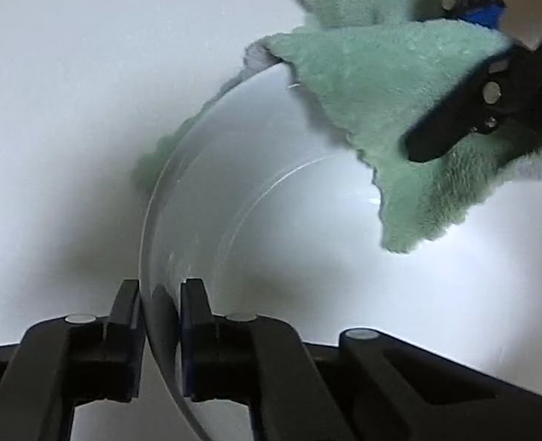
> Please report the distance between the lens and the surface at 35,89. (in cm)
The camera is 26.5 cm from the surface at 35,89.
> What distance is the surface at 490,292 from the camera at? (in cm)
Its depth is about 20.9 cm.
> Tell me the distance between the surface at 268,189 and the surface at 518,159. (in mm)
I get 91 mm.
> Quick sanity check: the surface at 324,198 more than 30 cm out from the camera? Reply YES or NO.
NO
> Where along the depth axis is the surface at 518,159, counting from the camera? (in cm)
The surface at 518,159 sits about 18.7 cm away.
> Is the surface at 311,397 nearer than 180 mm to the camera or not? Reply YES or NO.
YES
